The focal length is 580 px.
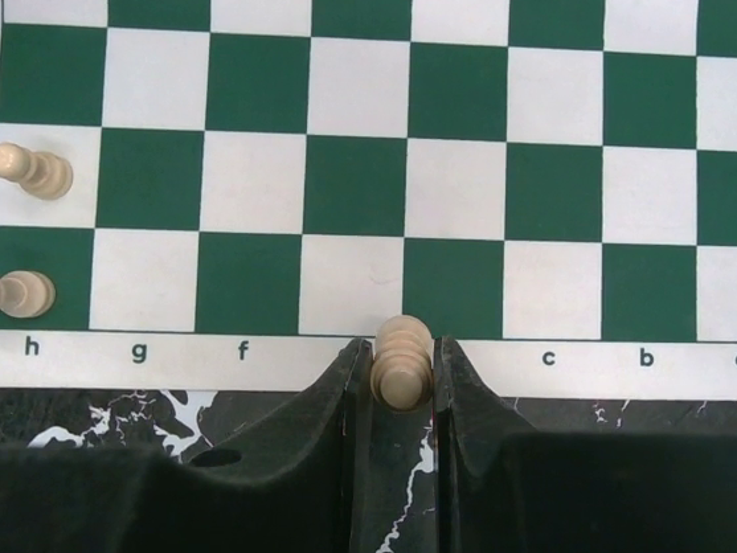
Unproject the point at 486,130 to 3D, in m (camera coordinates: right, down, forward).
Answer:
(0.044, -0.054, 0.211)

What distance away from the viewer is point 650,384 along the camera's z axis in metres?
0.202

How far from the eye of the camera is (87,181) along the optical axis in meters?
0.218

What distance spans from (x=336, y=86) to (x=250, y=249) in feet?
0.222

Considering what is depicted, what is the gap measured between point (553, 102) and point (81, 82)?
17.3cm

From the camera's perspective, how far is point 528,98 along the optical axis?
211 millimetres

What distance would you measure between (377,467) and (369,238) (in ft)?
0.272

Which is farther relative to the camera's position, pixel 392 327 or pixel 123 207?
pixel 123 207

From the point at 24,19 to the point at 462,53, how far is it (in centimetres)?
16.0

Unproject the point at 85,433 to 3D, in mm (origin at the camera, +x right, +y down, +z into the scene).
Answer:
(-100, 56, 213)

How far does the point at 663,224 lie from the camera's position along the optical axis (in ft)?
0.674

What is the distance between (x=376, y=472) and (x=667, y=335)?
11.9 cm

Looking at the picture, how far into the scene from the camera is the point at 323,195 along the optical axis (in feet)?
0.699

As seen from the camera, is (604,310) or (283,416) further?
(604,310)

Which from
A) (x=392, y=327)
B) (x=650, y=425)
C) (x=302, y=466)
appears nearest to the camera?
(x=302, y=466)

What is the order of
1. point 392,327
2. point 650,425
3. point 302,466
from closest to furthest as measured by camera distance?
1. point 302,466
2. point 392,327
3. point 650,425

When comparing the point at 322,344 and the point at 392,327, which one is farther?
the point at 322,344

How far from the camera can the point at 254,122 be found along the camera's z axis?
8.50 inches

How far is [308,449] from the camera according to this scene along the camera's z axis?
0.081m

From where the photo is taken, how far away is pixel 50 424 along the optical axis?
21.4cm

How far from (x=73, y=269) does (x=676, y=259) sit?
0.724 ft

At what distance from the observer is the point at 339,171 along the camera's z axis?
8.39 inches

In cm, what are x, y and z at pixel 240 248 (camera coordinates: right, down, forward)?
(-4.6, -1.0, 21.4)
